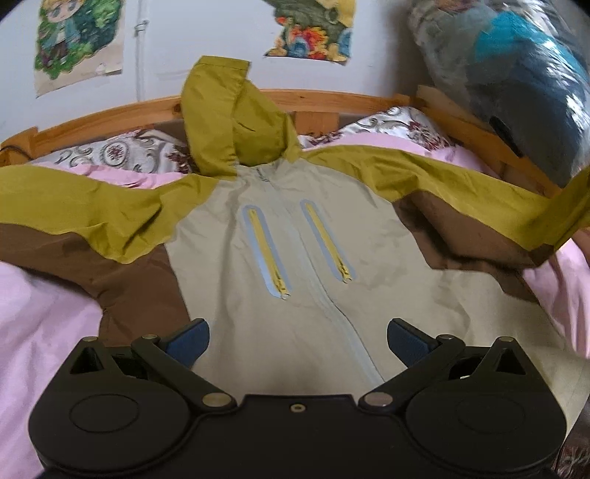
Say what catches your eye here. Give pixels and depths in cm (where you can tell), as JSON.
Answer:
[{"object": "jacket", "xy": [295, 258], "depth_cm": 35.8}, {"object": "pink bedsheet", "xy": [41, 317]}]

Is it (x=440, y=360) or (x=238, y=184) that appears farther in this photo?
(x=238, y=184)

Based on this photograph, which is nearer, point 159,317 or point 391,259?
point 159,317

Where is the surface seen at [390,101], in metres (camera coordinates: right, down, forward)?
(0.254, -0.423, 0.642)

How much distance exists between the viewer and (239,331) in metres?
0.254

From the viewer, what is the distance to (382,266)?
0.369 metres

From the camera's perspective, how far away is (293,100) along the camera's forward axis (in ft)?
1.869

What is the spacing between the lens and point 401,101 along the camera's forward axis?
65.0cm

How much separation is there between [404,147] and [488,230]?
0.846 feet

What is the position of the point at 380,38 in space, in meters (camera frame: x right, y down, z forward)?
(0.237, -0.619, 0.579)

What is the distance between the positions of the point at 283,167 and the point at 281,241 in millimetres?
178

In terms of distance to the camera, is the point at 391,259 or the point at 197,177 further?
the point at 197,177

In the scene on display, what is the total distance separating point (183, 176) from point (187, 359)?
464 mm

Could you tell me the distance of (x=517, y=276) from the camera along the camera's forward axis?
30.6 centimetres

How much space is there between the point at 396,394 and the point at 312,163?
18.88 inches

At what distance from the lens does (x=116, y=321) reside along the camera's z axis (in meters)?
0.251

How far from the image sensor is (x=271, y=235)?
14.78 inches

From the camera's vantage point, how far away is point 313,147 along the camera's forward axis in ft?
1.937
